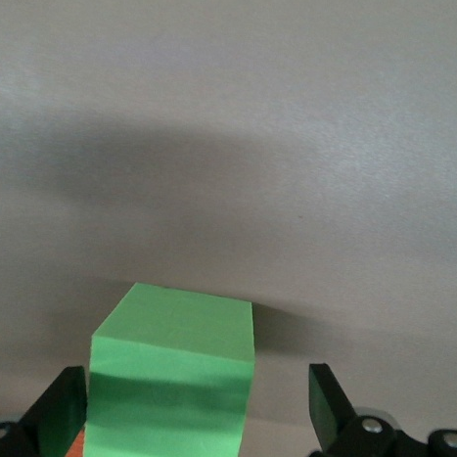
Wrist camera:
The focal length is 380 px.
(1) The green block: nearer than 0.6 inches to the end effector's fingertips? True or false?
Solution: false
